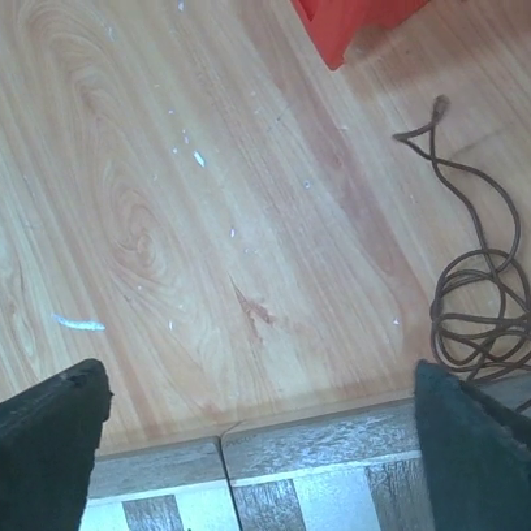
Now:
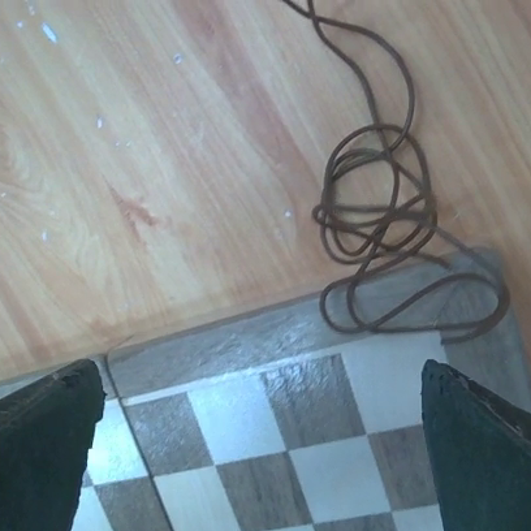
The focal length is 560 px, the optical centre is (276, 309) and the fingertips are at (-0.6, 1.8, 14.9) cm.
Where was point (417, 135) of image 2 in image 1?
[521, 260]
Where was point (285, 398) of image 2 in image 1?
[387, 493]
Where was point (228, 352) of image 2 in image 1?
[335, 443]
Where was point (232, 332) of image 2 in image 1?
[341, 425]
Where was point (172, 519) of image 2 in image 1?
out of view
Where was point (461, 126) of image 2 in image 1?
out of view
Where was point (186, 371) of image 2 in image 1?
[294, 459]
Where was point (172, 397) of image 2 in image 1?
[278, 482]
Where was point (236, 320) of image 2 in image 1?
[344, 415]
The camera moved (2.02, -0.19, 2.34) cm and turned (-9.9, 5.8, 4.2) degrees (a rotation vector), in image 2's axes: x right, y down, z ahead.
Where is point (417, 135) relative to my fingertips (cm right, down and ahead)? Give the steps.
In image 1: (521, 260)
Lens distortion: small
With the camera's turn undone = (521, 260) rotated by (9.9, -5.8, -4.2) degrees = (455, 148)
Parallax in x = 455 - 417 = 38 px
Pixels from centre = 455 - 276 = 179 px
Depth = (focal length * move right - pixels from centre * move ahead) / parallax = (560 * 2.02 - 179 * 2.34) / 38 = (1131.2 - 418.86) / 38 = 712.34 / 38 = 18.7 cm
Right of the camera = (x - centre x) * depth / focal length = (417 - 276) * 18.7 / 560 = 4.7 cm
Down from the camera = (y - centre y) * depth / focal length = (135 - 309) * 18.7 / 560 = -5.8 cm
From the fingertips = (right, down, depth) - fingertips = (4.7, -5.8, 18.7) - (-0.6, 1.8, 14.9) = (5.3, -7.6, 3.8) cm
Between the fingers? no
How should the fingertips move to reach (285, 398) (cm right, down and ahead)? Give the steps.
In image 1: (387, 493)
Lens distortion: small
With the camera's turn undone = (387, 493) rotated by (9.9, -5.8, -4.2) degrees = (335, 383)
Parallax in x = 335 - 285 = 50 px
Pixels from centre = 335 - 276 = 59 px
Depth = (focal length * move right - pixels from centre * move ahead) / parallax = (560 * 2.02 - 59 * 2.34) / 50 = (1131.2 - 138.06) / 50 = 993.14 / 50 = 19.9 cm
Right of the camera = (x - centre x) * depth / focal length = (285 - 276) * 19.9 / 560 = 0.3 cm
Down from the camera = (y - centre y) * depth / focal length = (398 - 309) * 19.9 / 560 = 3.2 cm
From the fingertips = (right, down, depth) - fingertips = (0.3, 3.2, 19.9) - (-0.6, 1.8, 14.9) = (0.9, 1.4, 5.0) cm
Between the fingers? no
